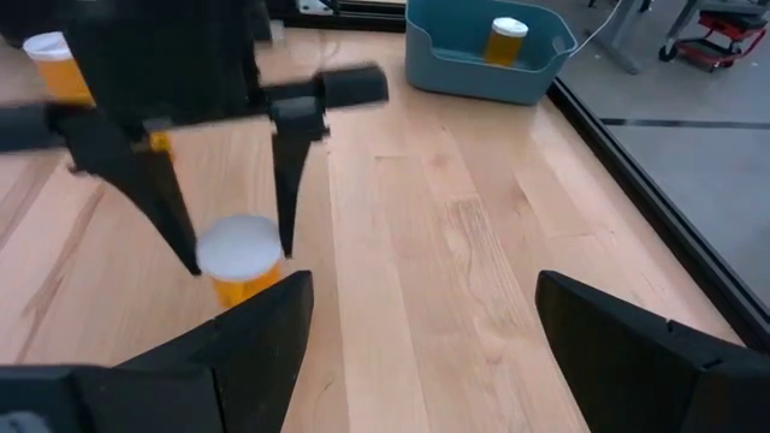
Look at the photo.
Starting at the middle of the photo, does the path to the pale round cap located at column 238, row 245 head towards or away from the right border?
away from
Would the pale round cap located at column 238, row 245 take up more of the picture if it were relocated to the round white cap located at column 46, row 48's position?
no
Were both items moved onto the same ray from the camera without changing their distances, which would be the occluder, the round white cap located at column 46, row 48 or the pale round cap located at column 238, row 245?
the pale round cap
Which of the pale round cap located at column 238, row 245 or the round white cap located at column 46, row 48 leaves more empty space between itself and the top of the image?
the pale round cap
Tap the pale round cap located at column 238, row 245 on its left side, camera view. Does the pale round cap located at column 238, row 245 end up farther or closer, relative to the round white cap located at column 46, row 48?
farther
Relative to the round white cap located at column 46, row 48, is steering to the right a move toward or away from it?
away from
